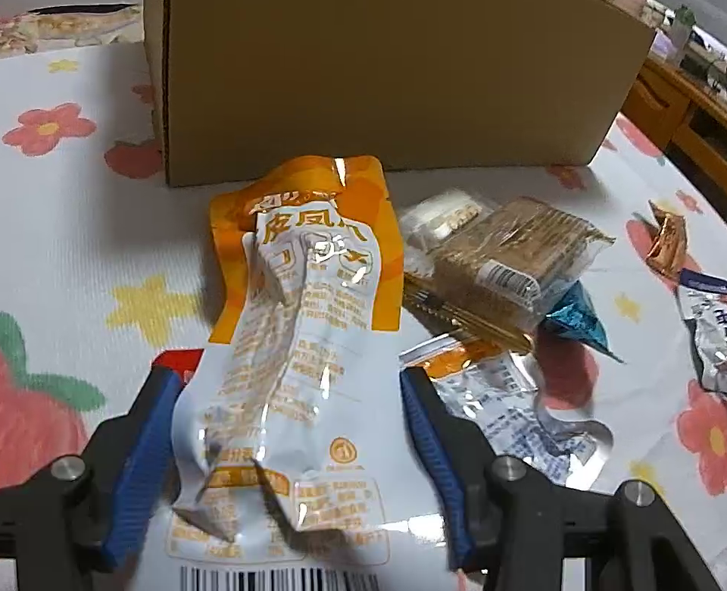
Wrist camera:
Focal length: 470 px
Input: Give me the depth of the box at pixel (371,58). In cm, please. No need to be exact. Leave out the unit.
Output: 18
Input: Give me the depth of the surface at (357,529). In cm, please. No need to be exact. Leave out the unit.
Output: 7
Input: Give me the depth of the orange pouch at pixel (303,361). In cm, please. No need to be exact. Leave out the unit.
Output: 10
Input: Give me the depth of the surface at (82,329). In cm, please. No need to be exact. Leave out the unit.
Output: 14
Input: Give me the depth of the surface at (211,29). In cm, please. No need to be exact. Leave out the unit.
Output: 14
